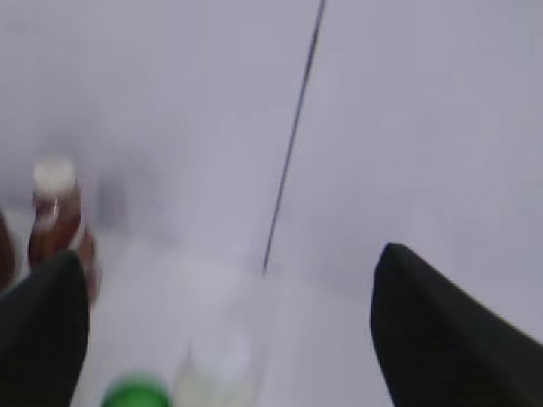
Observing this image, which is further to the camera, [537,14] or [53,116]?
[53,116]

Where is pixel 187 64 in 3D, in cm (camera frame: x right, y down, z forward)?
(-7.0, -11.5, 45.0)

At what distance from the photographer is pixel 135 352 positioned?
1.549ft

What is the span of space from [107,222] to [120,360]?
17.5 cm

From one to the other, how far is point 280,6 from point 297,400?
1.014 feet

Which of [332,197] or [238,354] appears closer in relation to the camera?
[238,354]

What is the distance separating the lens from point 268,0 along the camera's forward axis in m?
0.413

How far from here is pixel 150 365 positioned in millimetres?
465

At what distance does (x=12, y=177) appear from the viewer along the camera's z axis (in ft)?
1.920

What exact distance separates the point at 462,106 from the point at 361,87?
79 millimetres

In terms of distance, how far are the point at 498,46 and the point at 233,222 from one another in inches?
10.80

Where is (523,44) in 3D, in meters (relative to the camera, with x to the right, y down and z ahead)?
(0.181, -0.115, 0.406)

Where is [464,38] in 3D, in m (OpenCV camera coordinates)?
(0.141, -0.121, 0.411)

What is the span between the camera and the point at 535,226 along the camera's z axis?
0.492 metres

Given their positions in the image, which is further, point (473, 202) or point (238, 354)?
point (473, 202)

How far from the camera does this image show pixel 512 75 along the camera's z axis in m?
0.421

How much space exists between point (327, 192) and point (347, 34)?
0.147m

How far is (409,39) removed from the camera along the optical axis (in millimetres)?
417

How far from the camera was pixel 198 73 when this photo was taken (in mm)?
453

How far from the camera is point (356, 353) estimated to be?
19.72 inches
